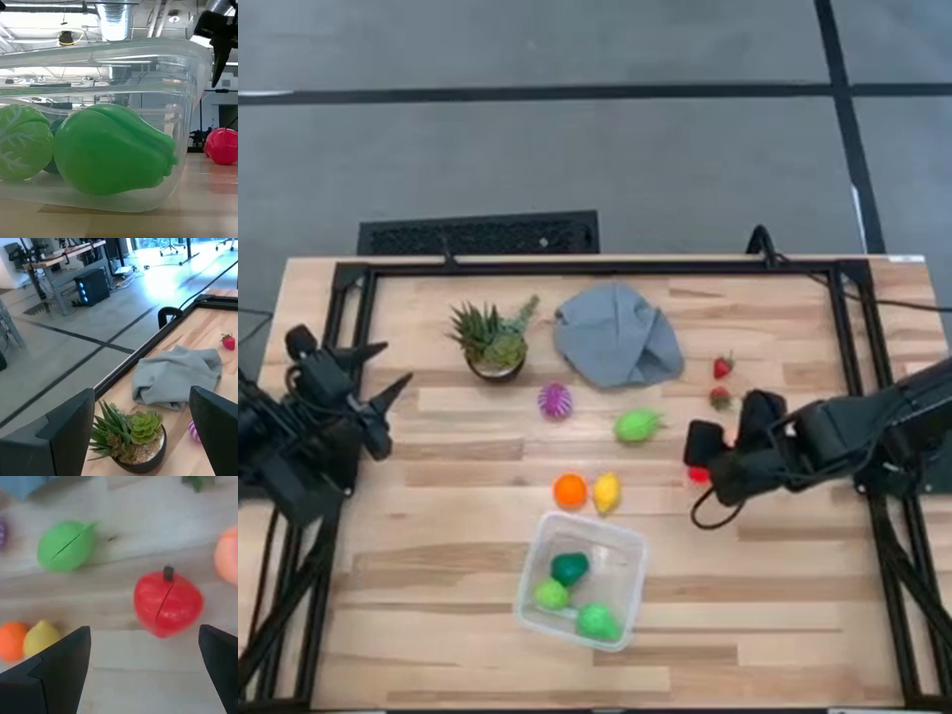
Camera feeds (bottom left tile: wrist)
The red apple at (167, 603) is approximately 6 cm in width.
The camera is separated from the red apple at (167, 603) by 17 cm.
